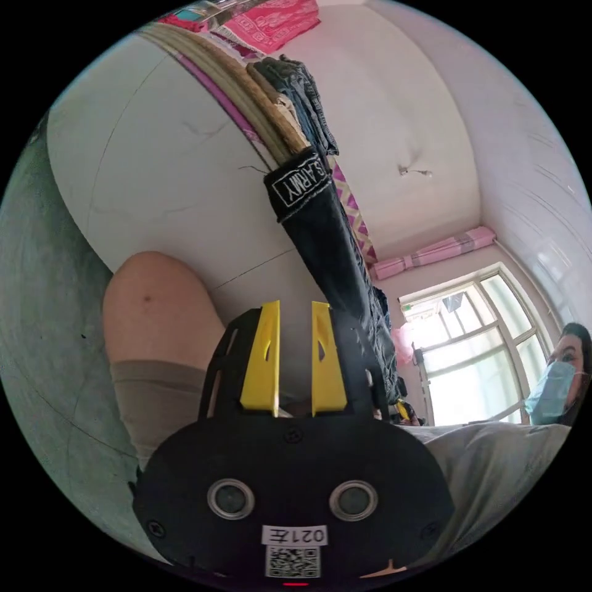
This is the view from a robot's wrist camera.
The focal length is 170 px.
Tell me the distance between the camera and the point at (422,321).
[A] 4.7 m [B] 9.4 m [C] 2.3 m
[C]
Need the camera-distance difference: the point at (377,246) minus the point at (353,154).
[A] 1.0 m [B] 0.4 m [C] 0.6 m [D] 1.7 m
[A]
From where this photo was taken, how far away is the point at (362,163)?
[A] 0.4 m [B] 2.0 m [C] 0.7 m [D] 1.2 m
[B]
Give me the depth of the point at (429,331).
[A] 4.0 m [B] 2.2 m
[B]
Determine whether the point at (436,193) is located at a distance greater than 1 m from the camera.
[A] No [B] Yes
[B]
